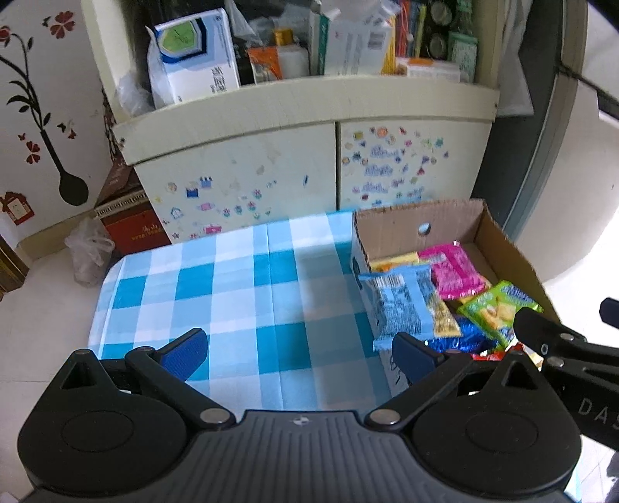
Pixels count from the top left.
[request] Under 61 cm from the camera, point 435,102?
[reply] yes
